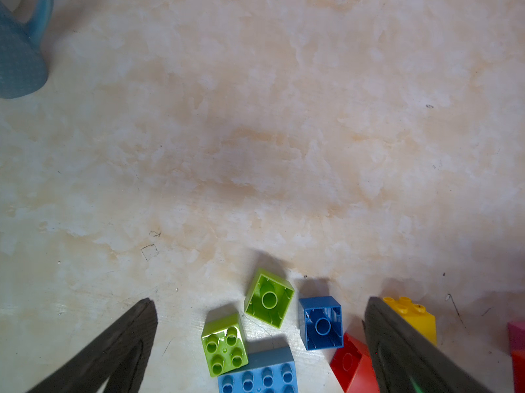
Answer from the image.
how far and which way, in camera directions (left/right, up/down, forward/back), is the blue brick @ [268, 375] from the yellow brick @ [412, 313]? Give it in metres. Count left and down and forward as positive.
(+0.121, +0.041, -0.010)

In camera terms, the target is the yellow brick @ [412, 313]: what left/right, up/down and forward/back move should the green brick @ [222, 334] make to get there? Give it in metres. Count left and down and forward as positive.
(-0.158, -0.013, +0.007)

